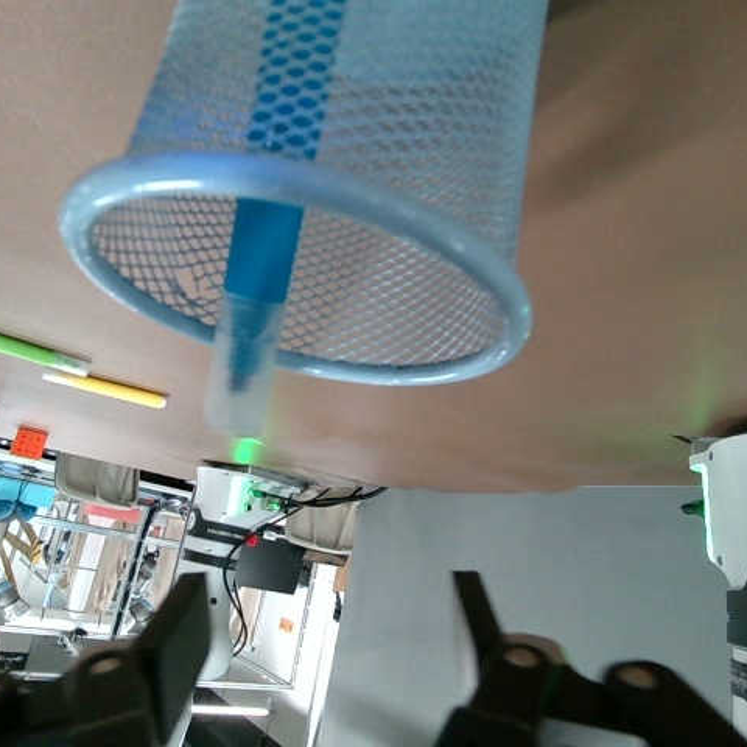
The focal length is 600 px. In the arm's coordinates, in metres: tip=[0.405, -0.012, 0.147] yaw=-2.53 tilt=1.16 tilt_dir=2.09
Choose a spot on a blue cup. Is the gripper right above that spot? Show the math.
Blue cup: pixel (397, 94)
Going straight down, the gripper lands at: (422, 138)
Offset right in the image ≈ 0.000 m
Offset up in the image ≈ 0.095 m
Image right, in the arm's axes = (cos(yaw), sin(yaw)) = (cos(-2.53), sin(-2.53)) = (-0.819, -0.574)
Image up, in the arm's axes = (-sin(yaw), cos(yaw)) = (0.574, -0.819)
Move = offset right · image right + offset up · image up = 0.000 · (-0.819, -0.574) + 0.095 · (0.574, -0.819) = (0.055, -0.078) m
Target = tip + move = (0.405, -0.012) + (0.055, -0.078) = (0.460, -0.090) m
Distance to move = √(0.055² + (-0.078)²) = 0.095 m
Lined up (within 0.02 m)? 0.095 ≥ 0.02, so no
